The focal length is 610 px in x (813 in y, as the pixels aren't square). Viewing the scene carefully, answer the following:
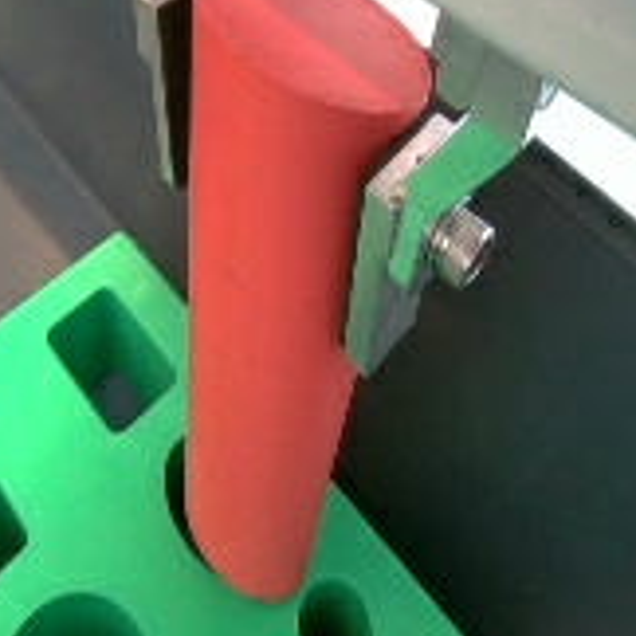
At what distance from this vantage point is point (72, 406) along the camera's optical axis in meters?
0.24

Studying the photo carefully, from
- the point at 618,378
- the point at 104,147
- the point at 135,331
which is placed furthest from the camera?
the point at 104,147

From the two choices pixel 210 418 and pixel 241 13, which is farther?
pixel 210 418

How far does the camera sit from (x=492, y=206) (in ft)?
0.74

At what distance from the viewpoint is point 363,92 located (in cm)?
12.3

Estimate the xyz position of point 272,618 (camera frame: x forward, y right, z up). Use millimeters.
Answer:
(217, -16, -81)

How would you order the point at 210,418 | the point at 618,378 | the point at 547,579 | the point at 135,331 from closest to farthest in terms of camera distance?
the point at 210,418 < the point at 618,378 < the point at 547,579 < the point at 135,331

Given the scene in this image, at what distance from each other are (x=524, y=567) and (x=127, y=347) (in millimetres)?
188

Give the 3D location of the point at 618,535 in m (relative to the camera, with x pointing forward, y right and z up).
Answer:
(0.227, 0.106, -0.058)

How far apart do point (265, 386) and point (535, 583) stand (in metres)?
0.15

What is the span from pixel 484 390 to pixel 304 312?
123 mm

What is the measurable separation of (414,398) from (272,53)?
0.16 m

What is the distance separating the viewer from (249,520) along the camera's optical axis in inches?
7.15

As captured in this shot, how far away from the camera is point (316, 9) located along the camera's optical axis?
0.452 ft

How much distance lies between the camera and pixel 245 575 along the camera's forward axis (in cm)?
19.6

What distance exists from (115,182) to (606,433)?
265 millimetres

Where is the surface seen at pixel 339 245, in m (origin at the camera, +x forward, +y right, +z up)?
(0.137, 0.004, 0.012)

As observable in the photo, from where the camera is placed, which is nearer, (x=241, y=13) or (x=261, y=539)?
(x=241, y=13)

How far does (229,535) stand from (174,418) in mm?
72

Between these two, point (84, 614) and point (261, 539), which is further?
point (84, 614)

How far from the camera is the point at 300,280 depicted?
140 millimetres

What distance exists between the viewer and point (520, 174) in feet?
0.71

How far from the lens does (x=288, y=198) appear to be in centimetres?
12.8
